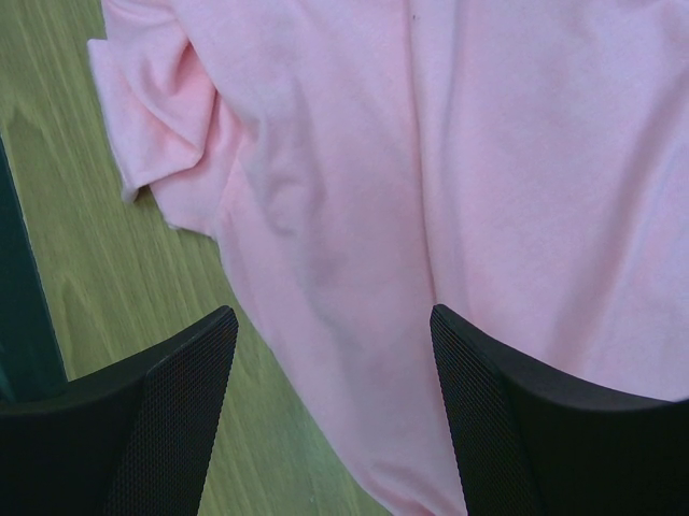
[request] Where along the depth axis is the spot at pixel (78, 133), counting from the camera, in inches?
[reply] 9.7 inches, roughly.
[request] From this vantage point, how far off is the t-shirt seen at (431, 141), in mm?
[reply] 213 millimeters, roughly.
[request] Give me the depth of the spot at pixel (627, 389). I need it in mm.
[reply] Close to 202 millimeters.
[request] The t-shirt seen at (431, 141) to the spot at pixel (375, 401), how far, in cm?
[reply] Straight line: 13.6 centimeters.
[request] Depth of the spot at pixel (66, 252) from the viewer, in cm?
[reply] Somewhere near 24.8 centimeters.
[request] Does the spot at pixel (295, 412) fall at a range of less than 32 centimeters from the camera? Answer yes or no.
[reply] yes
